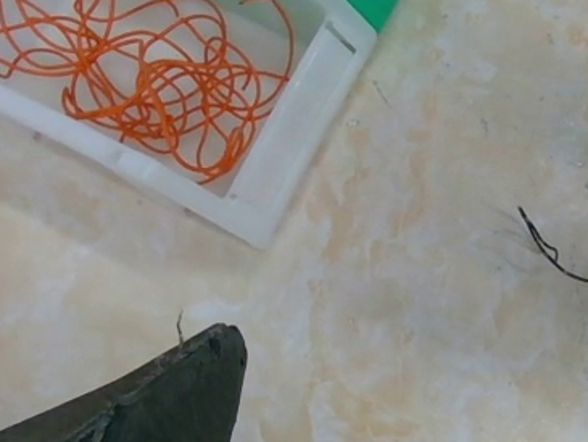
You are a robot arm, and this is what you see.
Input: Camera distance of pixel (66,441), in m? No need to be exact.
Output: ~0.09 meters
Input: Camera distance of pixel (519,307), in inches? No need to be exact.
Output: ~13 inches
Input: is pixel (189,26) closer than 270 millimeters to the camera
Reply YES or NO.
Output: NO
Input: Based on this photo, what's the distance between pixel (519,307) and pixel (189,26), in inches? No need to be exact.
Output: ~9 inches
